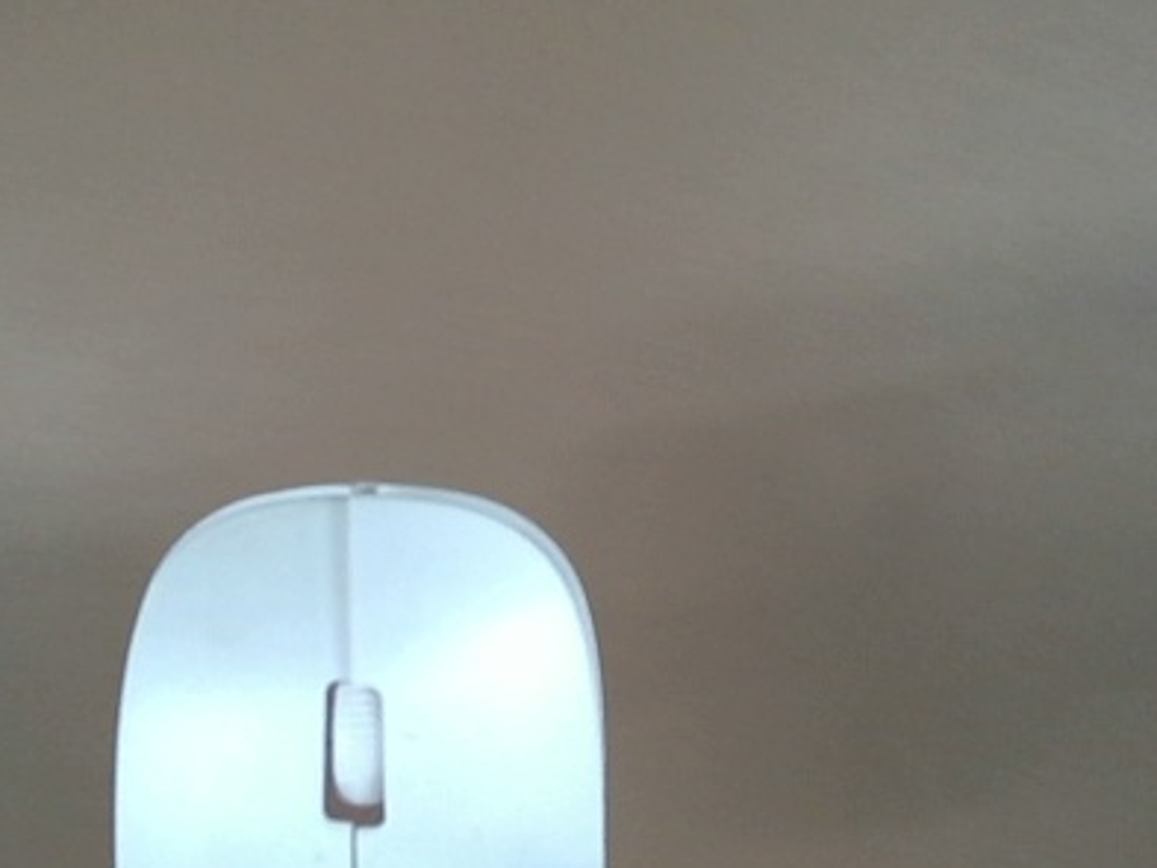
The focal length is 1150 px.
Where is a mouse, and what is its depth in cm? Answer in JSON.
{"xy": [357, 778], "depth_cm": 12.4}
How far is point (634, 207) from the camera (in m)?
0.285
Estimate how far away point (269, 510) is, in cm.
12.5
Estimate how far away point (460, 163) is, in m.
0.286
